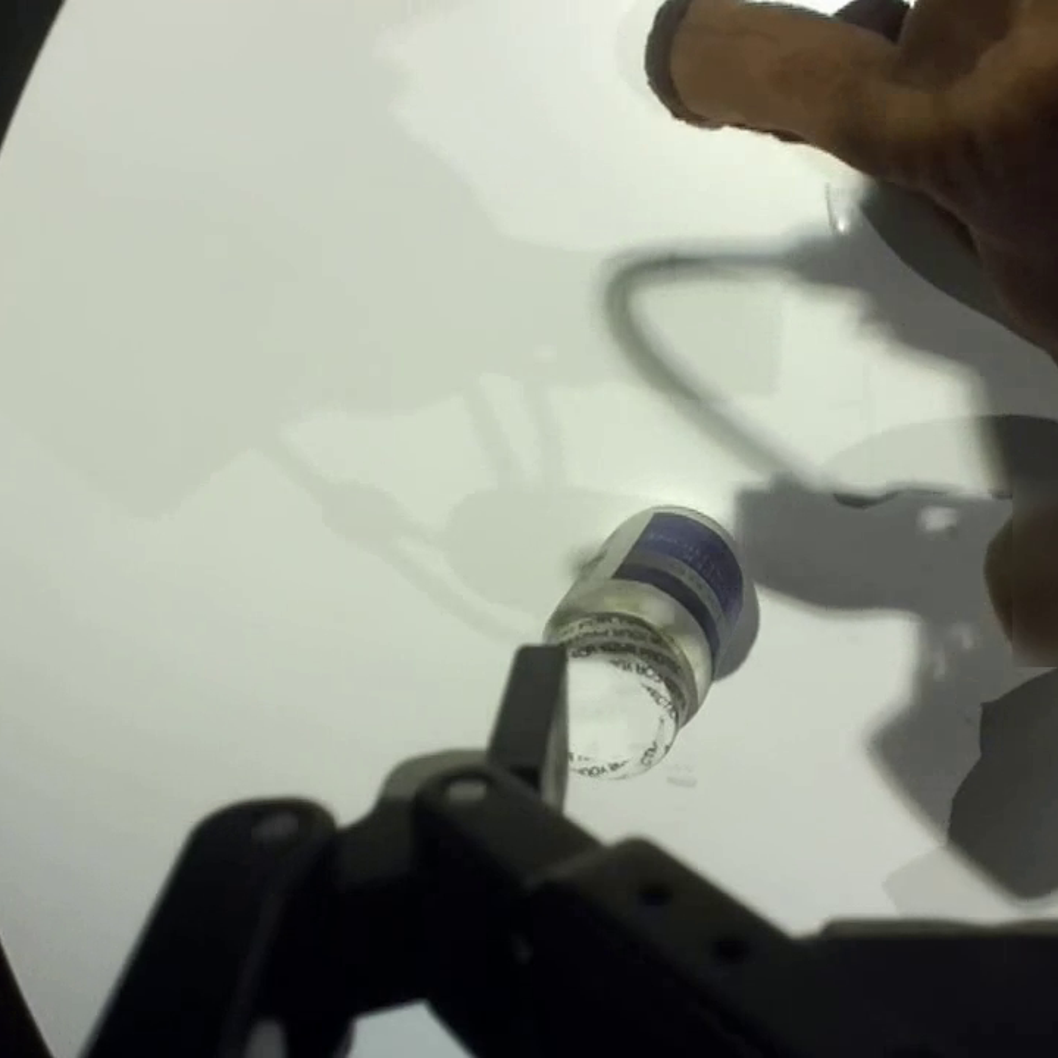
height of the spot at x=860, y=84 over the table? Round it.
around 0.07 meters

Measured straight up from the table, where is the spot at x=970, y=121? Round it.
around 0.09 meters

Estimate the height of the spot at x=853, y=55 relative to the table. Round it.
around 0.06 meters

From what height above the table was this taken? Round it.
around 0.30 meters

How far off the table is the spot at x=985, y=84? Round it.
around 0.09 meters

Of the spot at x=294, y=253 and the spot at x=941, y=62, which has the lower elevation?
the spot at x=294, y=253

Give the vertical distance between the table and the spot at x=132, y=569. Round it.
around 0.00 meters

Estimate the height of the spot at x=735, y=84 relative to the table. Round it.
around 0.05 meters

